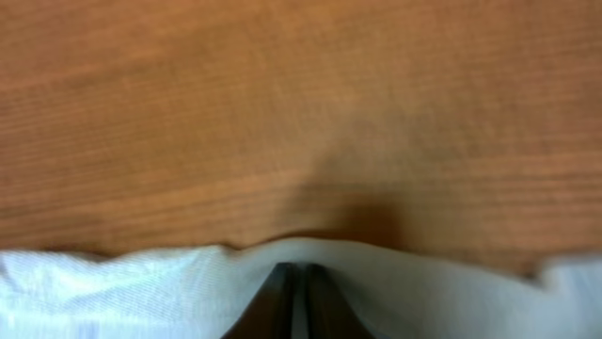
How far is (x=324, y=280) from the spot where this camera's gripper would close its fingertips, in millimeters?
18

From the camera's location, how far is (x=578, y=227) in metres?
0.090

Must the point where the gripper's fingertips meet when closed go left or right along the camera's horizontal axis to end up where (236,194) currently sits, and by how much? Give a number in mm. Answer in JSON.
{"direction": "left", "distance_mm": 22}

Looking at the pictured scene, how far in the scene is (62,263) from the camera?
0.114m

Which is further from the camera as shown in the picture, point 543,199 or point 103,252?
point 103,252

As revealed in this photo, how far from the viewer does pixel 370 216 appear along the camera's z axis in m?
0.101

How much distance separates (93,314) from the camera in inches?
4.38

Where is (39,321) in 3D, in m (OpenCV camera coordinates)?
(-0.098, 0.058, 0.115)

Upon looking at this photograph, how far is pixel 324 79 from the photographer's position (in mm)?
113

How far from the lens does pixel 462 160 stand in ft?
0.327

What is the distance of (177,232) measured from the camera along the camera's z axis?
0.364 feet

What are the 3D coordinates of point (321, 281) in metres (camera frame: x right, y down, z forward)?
(0.006, 0.029, 0.079)

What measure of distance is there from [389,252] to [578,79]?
0.084 metres

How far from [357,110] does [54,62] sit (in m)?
0.138

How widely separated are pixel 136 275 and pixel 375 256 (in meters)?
0.084

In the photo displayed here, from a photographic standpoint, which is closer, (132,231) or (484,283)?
(484,283)

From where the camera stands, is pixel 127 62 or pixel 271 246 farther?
pixel 127 62

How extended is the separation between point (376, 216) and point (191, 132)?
0.076m

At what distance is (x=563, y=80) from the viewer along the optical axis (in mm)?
99

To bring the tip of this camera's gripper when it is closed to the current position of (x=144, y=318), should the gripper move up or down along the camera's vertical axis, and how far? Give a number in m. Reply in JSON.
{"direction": "down", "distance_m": 0.019}

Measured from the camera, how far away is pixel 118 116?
0.411 feet

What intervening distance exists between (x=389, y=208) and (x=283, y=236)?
3.7 cm

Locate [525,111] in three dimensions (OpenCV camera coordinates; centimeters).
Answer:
(7.5, -1.9, 9.9)

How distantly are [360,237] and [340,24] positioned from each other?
0.262 feet

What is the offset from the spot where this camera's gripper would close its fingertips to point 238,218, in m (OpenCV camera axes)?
(-0.021, -0.017, 0.013)
